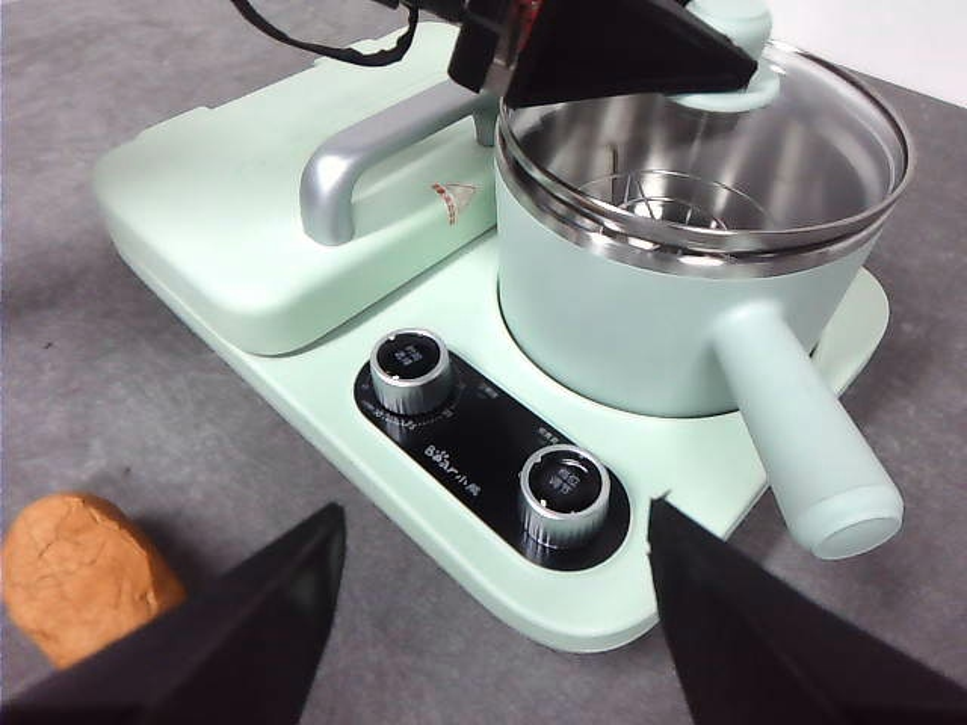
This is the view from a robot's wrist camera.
Straight-line distance, gripper fingertips to the straight side handle at pixel (801, 438)? In cm, please. Round it. Answer: 12 centimetres
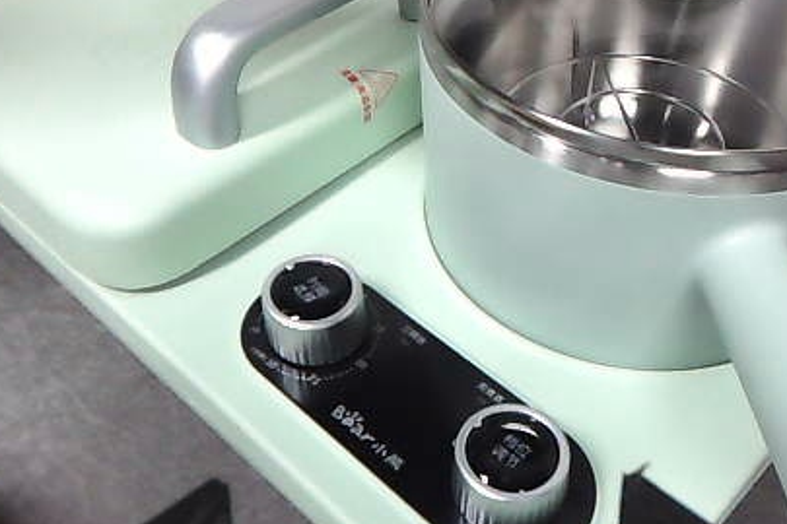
Straight-line distance, gripper fingertips to the small steamer at pixel (603, 241)? In cm, please. Round it. Answer: 14 centimetres
